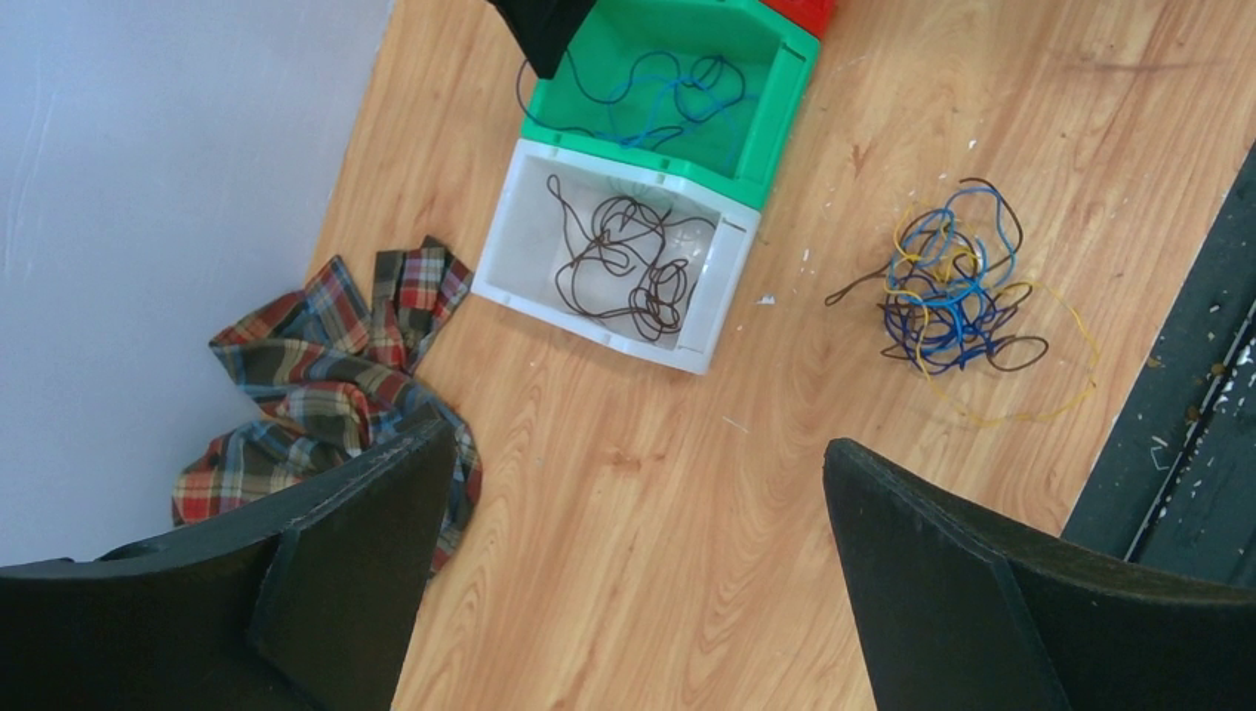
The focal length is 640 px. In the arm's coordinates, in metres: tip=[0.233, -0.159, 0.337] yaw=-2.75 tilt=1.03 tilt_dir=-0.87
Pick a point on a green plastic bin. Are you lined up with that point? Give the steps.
Green plastic bin: pixel (652, 33)
Spot straight below the gripper: (850, 429)
Gap right in the picture ≈ -0.138 m
Gap up in the picture ≈ 0.298 m
Picture right, in the arm's axes = (cos(yaw), sin(yaw)) = (cos(-2.75), sin(-2.75)) = (-0.924, -0.382)
Picture up, in the arm's axes = (-sin(yaw), cos(yaw)) = (0.382, -0.924)
Move = gap right * picture right + gap up * picture up = -0.138 * (-0.924, -0.382) + 0.298 * (0.382, -0.924) = (0.241, -0.223) m
New position = tip + move = (0.233, -0.159) + (0.241, -0.223) = (0.474, -0.382) m
Distance to move = sqrt(0.241^2 + (-0.223)^2) = 0.328 m
Lined up (within 0.02 m)? 0.328 >= 0.02, so no
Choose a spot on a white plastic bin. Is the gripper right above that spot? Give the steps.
White plastic bin: pixel (525, 258)
Spot straight below the gripper: (850, 429)
Gap right in the picture ≈ -0.243 m
Gap up in the picture ≈ 0.130 m
Picture right, in the arm's axes = (cos(yaw), sin(yaw)) = (cos(-2.75), sin(-2.75)) = (-0.924, -0.382)
Picture up, in the arm's axes = (-sin(yaw), cos(yaw)) = (0.382, -0.924)
Move = gap right * picture right + gap up * picture up = -0.243 * (-0.924, -0.382) + 0.130 * (0.382, -0.924) = (0.274, -0.027) m
New position = tip + move = (0.233, -0.159) + (0.274, -0.027) = (0.507, -0.186) m
Distance to move = sqrt(0.274^2 + (-0.027)^2) = 0.275 m
Lined up (within 0.02 m)? 0.275 >= 0.02, so no
